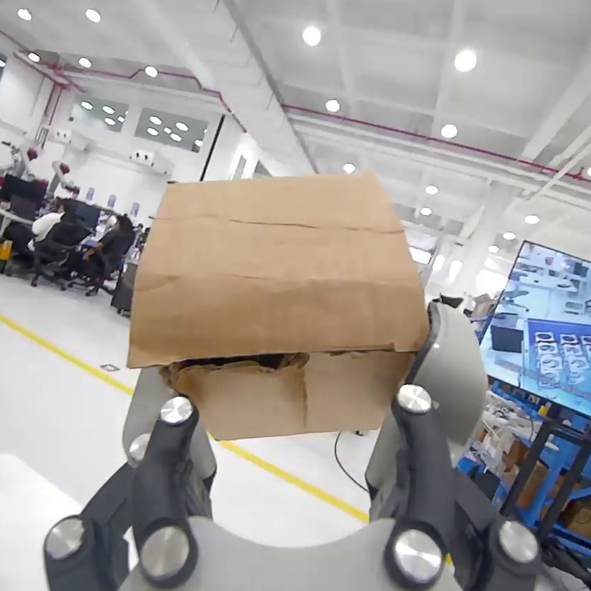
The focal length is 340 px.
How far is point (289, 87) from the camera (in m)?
5.03
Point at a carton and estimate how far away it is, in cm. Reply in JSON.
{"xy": [272, 297], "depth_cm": 9.1}
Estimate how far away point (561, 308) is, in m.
1.80
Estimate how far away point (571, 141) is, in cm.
382.1
